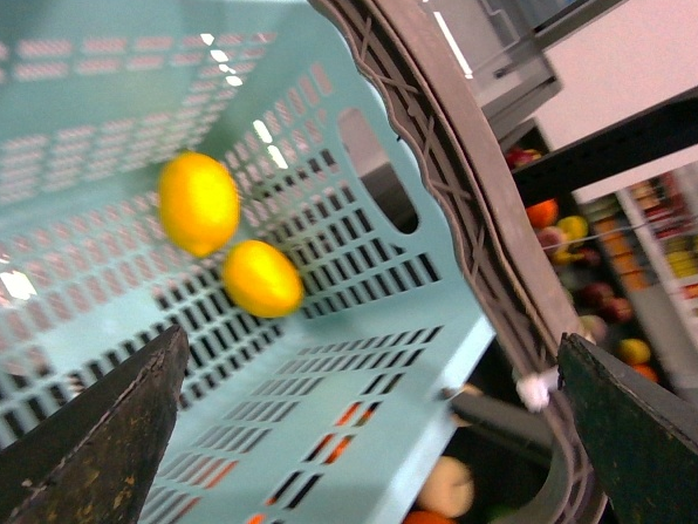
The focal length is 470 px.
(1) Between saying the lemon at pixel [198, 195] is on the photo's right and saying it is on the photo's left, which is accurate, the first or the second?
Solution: the second
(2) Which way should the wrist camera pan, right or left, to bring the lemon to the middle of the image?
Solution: left
